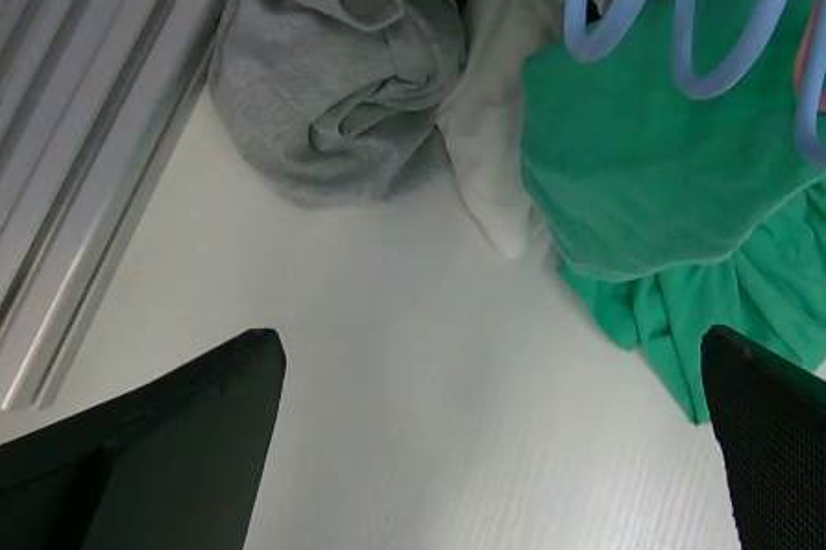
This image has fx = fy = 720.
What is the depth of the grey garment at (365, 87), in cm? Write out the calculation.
Real size ≈ 11.7 cm
Edge pixels: (213, 91), (453, 85)
Size in pixels = √((453 - 213)² + (91 - 85)²) = 240 px
Depth = focal length · real size / size in pixels = 720 · 11.7 / 240 = 35.1 cm
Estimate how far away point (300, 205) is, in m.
0.374
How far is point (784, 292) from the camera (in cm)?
38.6
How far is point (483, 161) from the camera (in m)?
0.370
